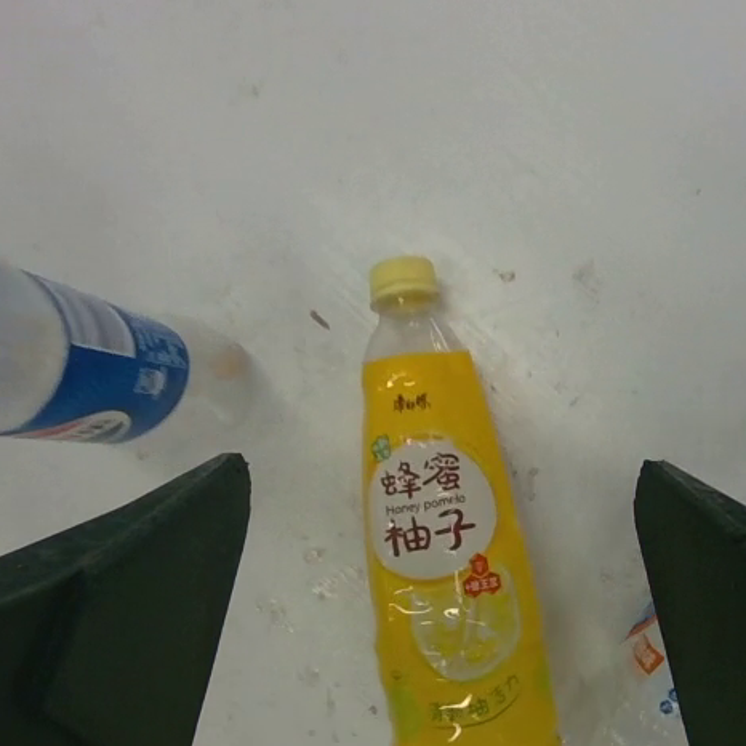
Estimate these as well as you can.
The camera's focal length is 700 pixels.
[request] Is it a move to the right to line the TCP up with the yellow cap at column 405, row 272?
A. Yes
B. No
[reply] B
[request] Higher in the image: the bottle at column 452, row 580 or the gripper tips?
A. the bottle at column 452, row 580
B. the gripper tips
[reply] B
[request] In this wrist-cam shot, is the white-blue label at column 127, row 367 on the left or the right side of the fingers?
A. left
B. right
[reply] A
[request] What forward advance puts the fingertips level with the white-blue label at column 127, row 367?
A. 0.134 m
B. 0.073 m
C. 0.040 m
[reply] B
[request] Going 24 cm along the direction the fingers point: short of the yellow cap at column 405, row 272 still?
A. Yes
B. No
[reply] B
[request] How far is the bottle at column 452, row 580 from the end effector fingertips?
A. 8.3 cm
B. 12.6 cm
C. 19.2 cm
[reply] B
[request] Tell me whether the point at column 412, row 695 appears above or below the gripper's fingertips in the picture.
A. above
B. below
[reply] B
